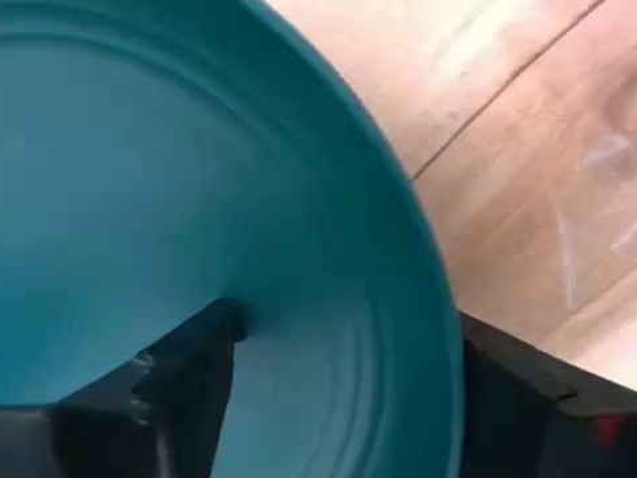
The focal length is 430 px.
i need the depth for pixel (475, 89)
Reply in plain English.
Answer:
Pixel (475, 89) has a depth from the camera of 10.0 cm.
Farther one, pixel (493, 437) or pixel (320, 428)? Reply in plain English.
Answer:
Of pixel (493, 437) and pixel (320, 428), the one sitting further away is pixel (320, 428).
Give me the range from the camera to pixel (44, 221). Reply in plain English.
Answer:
Relative to the camera, pixel (44, 221) sits at a depth of 10.2 cm.
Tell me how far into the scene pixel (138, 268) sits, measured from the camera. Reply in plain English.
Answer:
The distance between the camera and pixel (138, 268) comes out to 10.4 cm.
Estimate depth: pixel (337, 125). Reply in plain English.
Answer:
From where the picture was taken, pixel (337, 125) is about 9.0 cm away.
